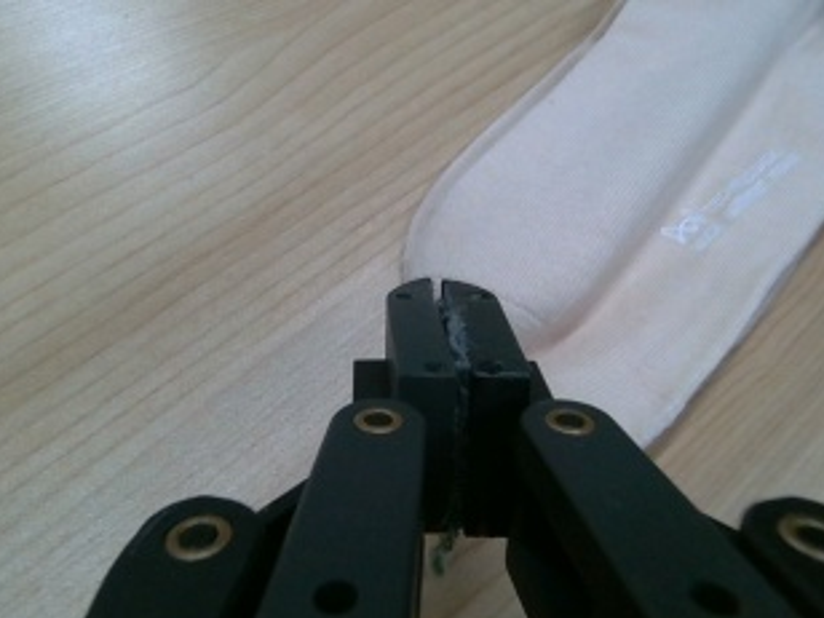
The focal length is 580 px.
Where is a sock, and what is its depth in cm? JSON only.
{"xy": [630, 210], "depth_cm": 13.0}
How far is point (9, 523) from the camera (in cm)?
10.3
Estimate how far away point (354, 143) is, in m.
0.150
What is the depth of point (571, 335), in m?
0.115
